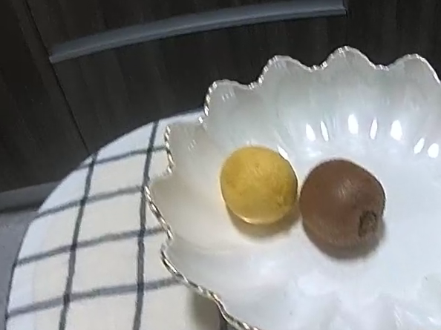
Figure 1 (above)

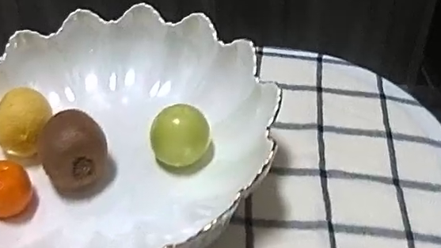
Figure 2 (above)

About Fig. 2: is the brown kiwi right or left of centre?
left
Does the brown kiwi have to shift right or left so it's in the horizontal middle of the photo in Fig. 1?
left
